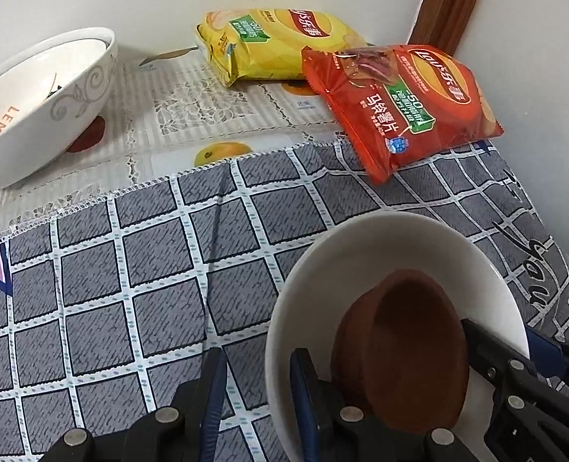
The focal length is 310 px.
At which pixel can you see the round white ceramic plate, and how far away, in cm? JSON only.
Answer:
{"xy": [387, 243], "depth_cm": 12.8}

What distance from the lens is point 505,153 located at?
36.9 centimetres

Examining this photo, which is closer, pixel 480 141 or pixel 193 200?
pixel 193 200

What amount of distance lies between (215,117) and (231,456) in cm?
23.1

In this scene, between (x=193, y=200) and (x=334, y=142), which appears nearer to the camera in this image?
(x=193, y=200)

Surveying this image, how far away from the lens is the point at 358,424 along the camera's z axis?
65 millimetres

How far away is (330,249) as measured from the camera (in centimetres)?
11.3

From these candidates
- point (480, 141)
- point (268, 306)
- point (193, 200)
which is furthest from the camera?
point (480, 141)

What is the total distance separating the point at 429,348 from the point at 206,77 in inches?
11.31

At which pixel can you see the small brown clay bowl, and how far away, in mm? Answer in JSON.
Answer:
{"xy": [407, 352], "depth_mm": 112}

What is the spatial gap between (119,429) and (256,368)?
0.250ft

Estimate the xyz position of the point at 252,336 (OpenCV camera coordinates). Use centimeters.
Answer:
(-1.6, 5.1, 14.2)

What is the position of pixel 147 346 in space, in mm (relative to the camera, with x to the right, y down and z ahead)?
(-67, 55, 131)

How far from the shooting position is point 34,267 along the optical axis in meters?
0.140

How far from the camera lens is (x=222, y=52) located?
0.230m

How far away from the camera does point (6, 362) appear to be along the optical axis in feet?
0.353

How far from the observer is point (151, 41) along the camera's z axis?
0.922 feet

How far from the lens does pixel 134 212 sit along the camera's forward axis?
0.547 feet

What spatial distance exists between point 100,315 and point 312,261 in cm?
11.5
